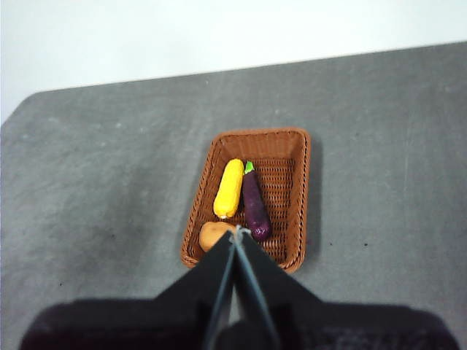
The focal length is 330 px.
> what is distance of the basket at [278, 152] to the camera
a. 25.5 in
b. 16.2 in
a.
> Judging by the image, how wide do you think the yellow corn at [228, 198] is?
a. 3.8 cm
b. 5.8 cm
a.
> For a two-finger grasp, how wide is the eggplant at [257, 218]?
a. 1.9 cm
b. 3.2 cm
b.
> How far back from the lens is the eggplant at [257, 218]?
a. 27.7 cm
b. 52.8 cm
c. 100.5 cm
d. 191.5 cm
b.
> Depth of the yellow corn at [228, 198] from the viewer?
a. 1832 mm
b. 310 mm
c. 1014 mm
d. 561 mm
d.
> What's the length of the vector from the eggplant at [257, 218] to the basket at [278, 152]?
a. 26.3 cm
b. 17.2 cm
b.
